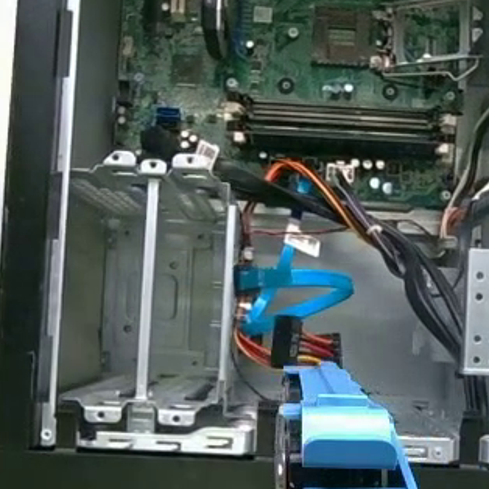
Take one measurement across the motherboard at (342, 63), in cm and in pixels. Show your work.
Real size ≈ 24.8 cm
Edge pixels: (119, 63), (471, 63)
Apparent size = 471 - 119 = 352 px
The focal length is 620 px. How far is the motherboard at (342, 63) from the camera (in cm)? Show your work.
Distance = focal length × real size / apparent size = 620 × 24.8 / 352 = 43.7 cm
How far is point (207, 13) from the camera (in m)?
0.373
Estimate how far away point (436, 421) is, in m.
0.402
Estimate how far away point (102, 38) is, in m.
0.403
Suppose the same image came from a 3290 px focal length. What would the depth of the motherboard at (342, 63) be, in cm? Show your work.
Distance = focal length × real size / apparent size = 3290 × 24.8 / 352 = 231.8 cm
